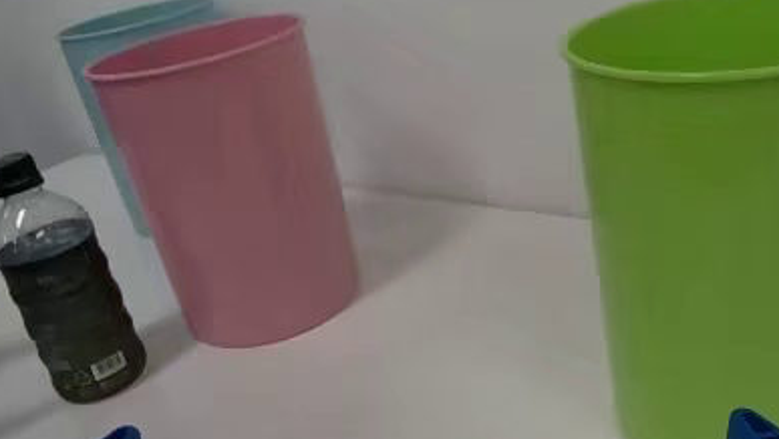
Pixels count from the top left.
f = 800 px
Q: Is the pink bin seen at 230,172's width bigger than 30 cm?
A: nope
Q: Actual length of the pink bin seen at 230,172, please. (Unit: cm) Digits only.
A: 26
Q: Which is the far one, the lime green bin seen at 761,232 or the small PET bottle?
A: small PET bottle
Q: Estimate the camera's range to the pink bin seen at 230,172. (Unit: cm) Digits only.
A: 52
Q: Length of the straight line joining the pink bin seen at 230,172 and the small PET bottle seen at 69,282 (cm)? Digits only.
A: 13
